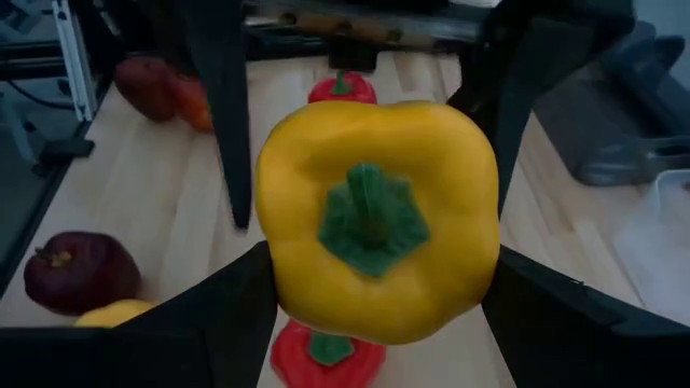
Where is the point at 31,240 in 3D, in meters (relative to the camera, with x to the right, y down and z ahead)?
(-0.335, 0.047, 0.370)

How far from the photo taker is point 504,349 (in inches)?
3.54

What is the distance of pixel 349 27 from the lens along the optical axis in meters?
0.131

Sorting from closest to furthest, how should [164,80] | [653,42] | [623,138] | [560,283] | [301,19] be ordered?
[560,283]
[301,19]
[623,138]
[164,80]
[653,42]

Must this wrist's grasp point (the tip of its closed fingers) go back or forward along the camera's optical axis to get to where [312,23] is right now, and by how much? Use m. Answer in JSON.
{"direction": "forward", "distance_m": 0.020}

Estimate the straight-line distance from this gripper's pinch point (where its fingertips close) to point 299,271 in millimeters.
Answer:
30

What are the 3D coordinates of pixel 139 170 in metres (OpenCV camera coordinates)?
(-0.250, -0.031, 0.420)

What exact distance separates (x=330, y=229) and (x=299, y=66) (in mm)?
489

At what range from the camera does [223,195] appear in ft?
1.293

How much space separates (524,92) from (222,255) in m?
0.309

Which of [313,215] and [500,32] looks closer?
[313,215]

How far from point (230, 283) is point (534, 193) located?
1.254ft

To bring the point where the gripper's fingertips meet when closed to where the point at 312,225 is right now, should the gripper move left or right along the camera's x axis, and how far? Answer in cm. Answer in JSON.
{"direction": "left", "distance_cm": 2.0}

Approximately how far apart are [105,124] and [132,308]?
33.1 centimetres

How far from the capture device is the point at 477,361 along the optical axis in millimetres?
288

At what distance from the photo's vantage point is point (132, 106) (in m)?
0.443

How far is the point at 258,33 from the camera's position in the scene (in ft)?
1.726

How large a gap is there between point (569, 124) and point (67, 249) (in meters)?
0.496

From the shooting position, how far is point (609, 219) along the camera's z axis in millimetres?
360

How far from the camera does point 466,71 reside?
0.149 meters

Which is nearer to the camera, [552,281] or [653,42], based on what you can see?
[552,281]

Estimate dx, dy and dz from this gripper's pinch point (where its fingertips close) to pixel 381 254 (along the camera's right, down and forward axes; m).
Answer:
(-0.002, -0.004, -0.019)

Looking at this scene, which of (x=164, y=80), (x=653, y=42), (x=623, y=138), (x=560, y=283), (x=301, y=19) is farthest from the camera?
(x=653, y=42)

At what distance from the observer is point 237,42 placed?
4.18 inches

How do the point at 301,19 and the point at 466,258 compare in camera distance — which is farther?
the point at 301,19

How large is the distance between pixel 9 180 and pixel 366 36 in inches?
19.77

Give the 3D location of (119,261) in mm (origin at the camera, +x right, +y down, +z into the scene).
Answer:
(-190, 54, 290)
